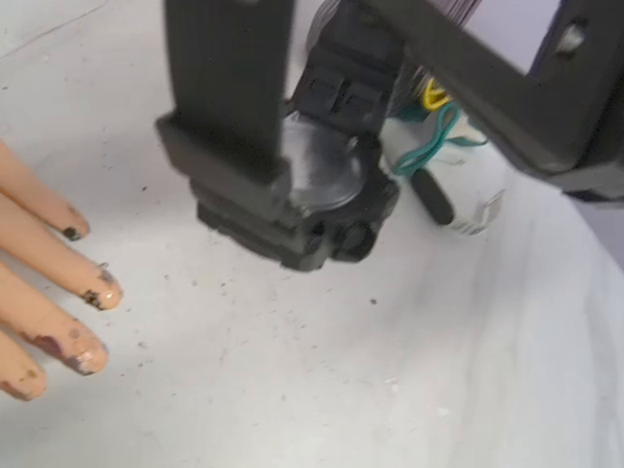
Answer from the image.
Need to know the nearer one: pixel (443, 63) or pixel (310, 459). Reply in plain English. The nearer to the camera, of pixel (443, 63) and pixel (310, 459), is pixel (443, 63).
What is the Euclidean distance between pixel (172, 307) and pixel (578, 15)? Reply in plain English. Between pixel (172, 307) and pixel (578, 15), the distance is 18.3 centimetres.
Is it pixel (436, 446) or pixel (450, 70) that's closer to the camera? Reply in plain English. Comparing pixel (436, 446) and pixel (450, 70), the smaller distance from the camera belongs to pixel (450, 70).
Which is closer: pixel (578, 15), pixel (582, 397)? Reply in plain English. Between pixel (578, 15) and pixel (582, 397), the lens is nearest to pixel (578, 15).
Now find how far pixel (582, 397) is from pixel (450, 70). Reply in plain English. The distance separating pixel (450, 70) and pixel (582, 397) is roughly 35.4 centimetres.
